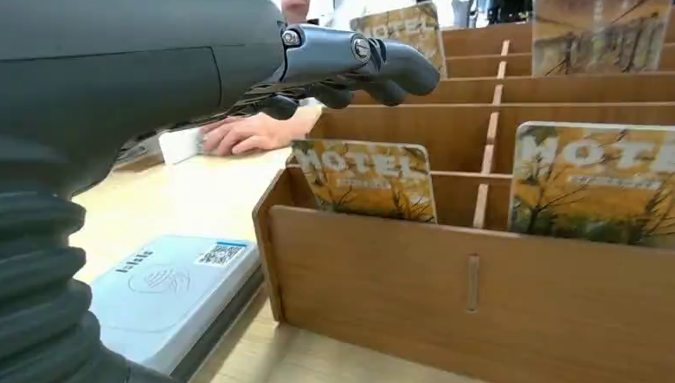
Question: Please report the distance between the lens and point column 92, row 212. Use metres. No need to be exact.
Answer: 0.36

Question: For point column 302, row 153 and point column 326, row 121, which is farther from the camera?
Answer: point column 326, row 121

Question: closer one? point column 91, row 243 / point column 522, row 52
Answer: point column 522, row 52

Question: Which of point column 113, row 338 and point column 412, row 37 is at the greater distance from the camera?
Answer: point column 412, row 37

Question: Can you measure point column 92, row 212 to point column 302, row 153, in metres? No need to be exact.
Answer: 0.32

